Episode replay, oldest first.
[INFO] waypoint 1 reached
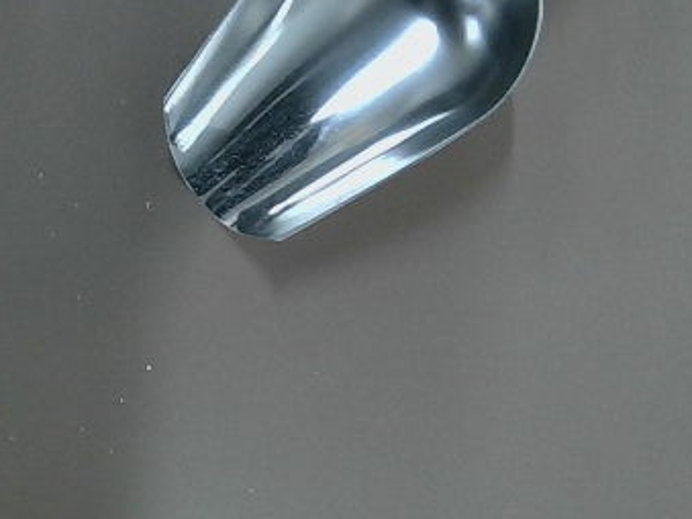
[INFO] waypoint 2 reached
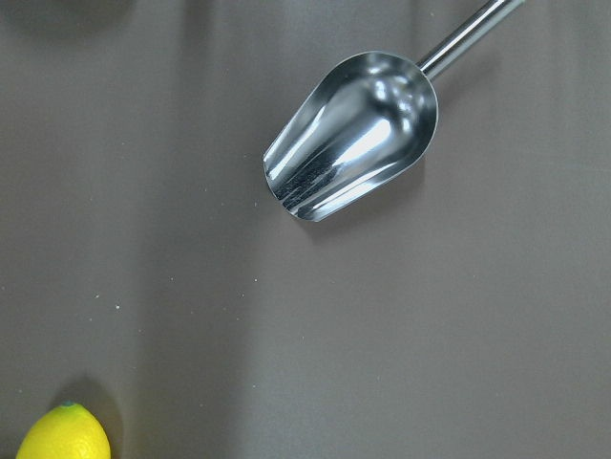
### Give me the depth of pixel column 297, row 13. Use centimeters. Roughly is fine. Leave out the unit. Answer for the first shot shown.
34

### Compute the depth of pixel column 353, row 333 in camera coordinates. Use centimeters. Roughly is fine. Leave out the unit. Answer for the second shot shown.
36

